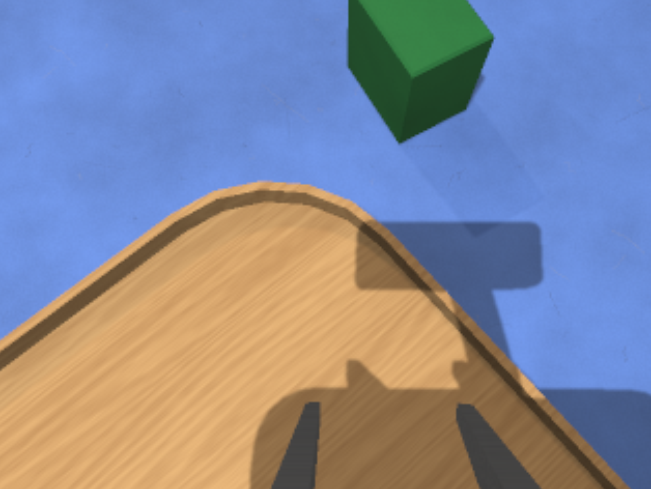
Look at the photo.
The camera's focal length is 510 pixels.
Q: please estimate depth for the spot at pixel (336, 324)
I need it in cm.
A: Roughly 19.3 cm.
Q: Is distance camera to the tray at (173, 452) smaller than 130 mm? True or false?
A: false
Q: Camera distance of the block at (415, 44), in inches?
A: Looks like 7.2 in.
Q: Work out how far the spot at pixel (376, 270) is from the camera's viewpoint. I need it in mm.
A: Maybe 200 mm.
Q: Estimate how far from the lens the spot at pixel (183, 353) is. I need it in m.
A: 0.192 m.
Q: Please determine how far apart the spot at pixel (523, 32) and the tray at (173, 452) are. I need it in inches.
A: Somewhere around 9.2 in.
